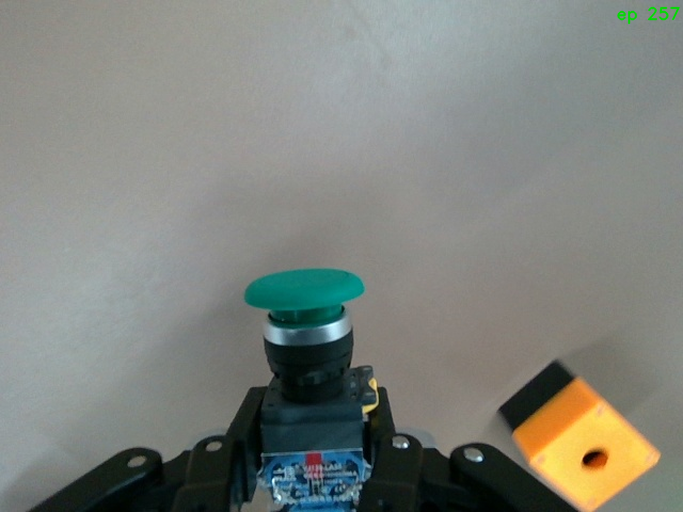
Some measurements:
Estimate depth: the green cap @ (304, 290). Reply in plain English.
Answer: Close to 0.131 m.
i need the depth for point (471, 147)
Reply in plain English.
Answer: Maybe 0.309 m.
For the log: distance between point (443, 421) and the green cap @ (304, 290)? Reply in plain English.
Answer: About 0.302 m, straight-line.
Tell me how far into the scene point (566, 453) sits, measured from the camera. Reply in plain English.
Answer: It's about 0.316 m away.
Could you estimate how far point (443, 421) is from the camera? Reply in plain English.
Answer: It's 0.377 m away.
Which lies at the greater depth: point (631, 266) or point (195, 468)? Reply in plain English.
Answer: Point (631, 266), it's more distant.
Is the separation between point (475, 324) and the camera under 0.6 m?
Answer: Yep
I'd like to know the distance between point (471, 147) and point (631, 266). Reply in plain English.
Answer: approx 0.174 m
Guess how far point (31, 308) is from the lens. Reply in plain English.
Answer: Roughly 0.329 m.
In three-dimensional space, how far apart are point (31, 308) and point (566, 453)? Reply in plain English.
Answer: Looks like 0.437 m.
